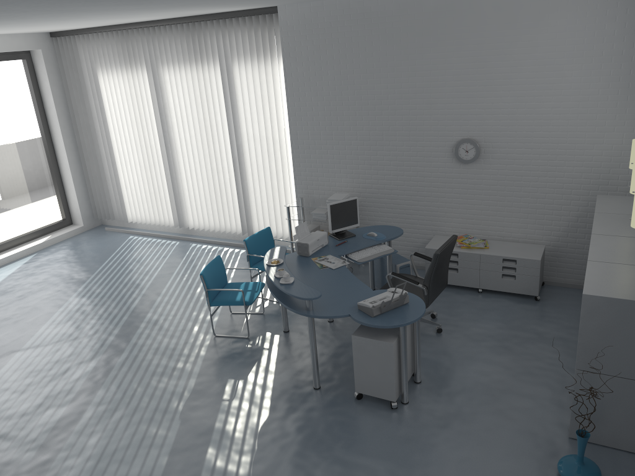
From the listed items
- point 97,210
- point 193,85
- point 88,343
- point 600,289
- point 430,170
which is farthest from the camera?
point 97,210

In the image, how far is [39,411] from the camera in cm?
473

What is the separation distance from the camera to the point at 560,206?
5.87 metres

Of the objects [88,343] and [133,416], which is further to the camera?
[88,343]

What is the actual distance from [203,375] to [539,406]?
2881mm

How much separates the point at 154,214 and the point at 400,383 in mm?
5711

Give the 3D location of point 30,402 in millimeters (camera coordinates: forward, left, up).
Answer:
(4861, 2535, -1455)

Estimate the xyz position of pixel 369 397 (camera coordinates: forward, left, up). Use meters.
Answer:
(4.55, -0.43, -1.32)

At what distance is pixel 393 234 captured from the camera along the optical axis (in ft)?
19.5

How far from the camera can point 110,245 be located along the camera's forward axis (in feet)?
28.3

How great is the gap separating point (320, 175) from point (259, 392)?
3233mm

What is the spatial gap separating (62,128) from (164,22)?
2.72 m

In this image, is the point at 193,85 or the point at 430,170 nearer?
the point at 430,170

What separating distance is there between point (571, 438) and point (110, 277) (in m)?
5.82

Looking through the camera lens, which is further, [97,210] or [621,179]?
[97,210]

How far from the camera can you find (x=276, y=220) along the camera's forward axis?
25.4 ft

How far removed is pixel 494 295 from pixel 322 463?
305cm

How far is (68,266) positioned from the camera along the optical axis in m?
7.91

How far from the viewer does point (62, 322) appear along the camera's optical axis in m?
6.27

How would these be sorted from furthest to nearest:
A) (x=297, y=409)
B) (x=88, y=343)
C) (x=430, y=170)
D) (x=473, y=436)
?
(x=430, y=170) > (x=88, y=343) > (x=297, y=409) > (x=473, y=436)

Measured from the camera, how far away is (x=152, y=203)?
8756 millimetres

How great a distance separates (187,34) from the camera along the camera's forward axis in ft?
24.2

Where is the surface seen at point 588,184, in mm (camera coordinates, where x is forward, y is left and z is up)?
(5663, -2787, 552)
